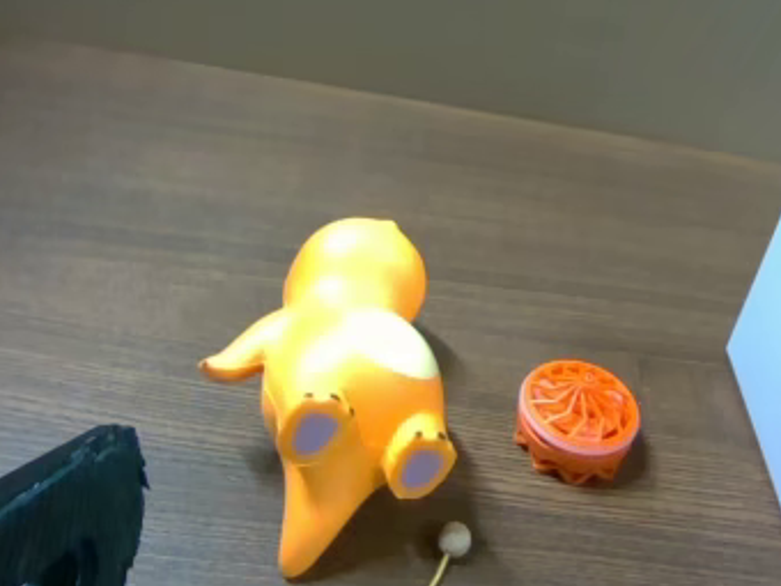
lateral correction for the toy located at (336,350) = left
Euclidean distance to the small orange ridged disc from fingertips = 22.9 cm
jaw tips to the toy located at (336,350) forward along the gripper's axis = 13.3 cm
